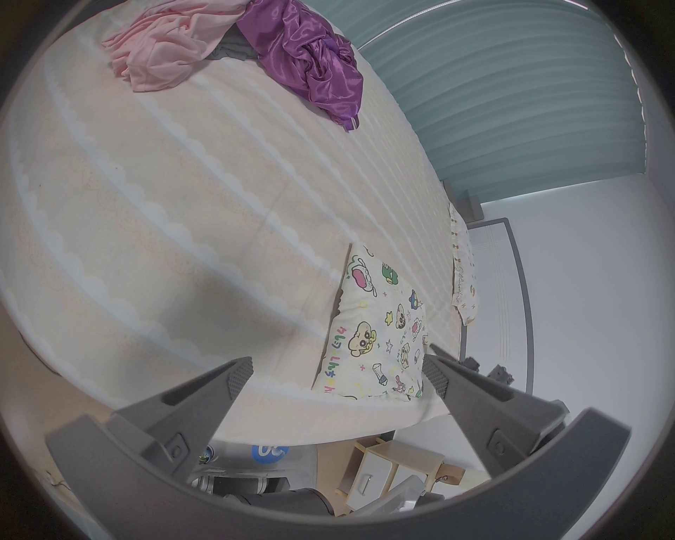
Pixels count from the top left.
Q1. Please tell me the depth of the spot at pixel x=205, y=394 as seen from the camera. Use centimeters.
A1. 5.2 centimeters.

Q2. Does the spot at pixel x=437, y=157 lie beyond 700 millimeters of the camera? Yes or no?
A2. Yes.

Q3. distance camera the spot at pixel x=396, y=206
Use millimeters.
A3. 441 millimeters.

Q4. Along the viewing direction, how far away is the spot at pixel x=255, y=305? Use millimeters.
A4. 167 millimeters.

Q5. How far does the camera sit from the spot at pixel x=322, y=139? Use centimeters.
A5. 27.1 centimeters.

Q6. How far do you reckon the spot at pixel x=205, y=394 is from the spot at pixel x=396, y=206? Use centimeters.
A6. 48.7 centimeters.

